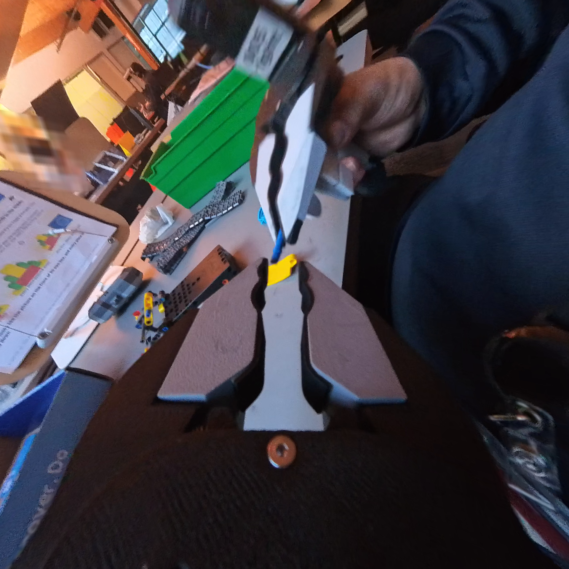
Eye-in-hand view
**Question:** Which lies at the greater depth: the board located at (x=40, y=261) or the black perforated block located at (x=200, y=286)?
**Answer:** the board

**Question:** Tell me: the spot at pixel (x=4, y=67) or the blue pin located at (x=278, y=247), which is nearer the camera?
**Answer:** the blue pin located at (x=278, y=247)

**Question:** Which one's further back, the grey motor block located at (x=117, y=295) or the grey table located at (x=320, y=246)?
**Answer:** the grey motor block

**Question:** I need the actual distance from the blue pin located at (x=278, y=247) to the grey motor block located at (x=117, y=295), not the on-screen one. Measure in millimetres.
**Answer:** 384 mm

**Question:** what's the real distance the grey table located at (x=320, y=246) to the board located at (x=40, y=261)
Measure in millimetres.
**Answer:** 474 mm

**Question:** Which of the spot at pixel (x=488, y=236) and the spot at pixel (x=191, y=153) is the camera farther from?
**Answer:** the spot at pixel (x=191, y=153)

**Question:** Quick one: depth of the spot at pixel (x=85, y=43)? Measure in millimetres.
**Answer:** 4971 mm

